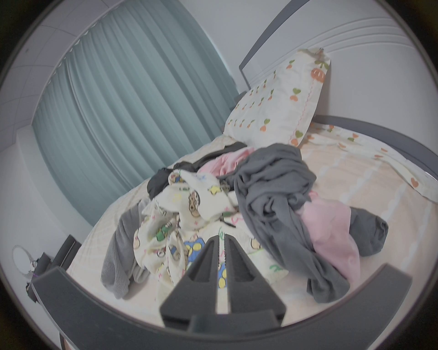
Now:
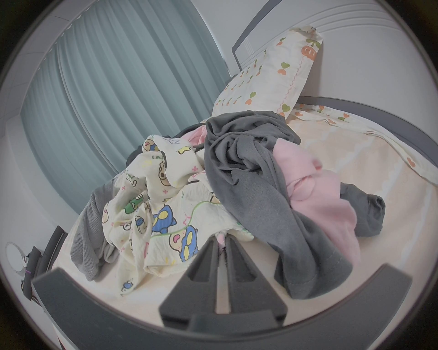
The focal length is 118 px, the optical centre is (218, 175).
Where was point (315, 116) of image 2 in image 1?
[326, 139]
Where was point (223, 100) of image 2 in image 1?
[235, 120]
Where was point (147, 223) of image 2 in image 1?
[179, 250]
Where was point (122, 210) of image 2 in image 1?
[154, 238]
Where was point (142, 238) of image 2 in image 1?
[178, 266]
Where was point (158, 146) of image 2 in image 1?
[188, 182]
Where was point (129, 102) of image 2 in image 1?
[142, 120]
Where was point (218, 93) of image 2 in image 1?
[228, 111]
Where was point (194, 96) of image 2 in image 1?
[205, 114]
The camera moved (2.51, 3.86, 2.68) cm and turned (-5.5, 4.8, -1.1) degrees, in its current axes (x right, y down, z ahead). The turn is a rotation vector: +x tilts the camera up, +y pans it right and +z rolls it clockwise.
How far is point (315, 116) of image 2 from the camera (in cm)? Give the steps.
Same point in image 1: (326, 139)
Lens distortion: too large to triangulate
Depth: about 24.3 cm
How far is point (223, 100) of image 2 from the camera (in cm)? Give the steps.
Same point in image 1: (235, 120)
Lens distortion: too large to triangulate
Depth: about 57.8 cm
